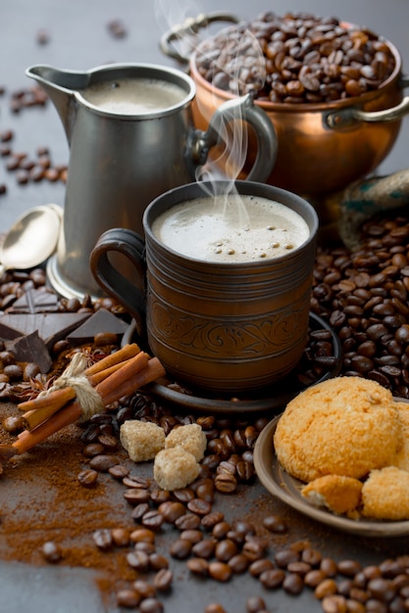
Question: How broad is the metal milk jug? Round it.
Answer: 13 cm

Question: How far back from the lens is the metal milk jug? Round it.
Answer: 69 cm

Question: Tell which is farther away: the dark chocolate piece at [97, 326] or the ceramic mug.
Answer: the dark chocolate piece

